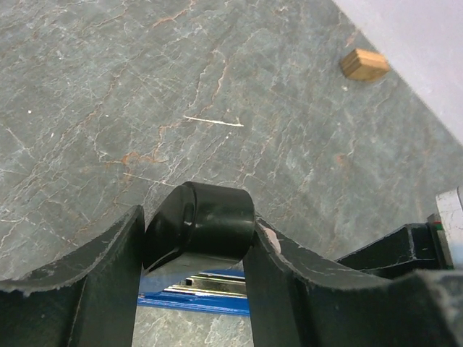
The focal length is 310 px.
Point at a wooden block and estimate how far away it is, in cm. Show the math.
Pixel: (364, 64)
Opposite edges: (342, 60), (387, 71)
Size in the image = sqrt((387 - 342)^2 + (71 - 60)^2) = 46 px
Real size: about 6.7 cm
Depth = focal length * real size / size in the image = 310 * 6.7 / 46 = 45.2 cm
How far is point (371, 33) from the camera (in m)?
0.527
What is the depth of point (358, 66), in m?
0.434
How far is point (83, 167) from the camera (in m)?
0.258
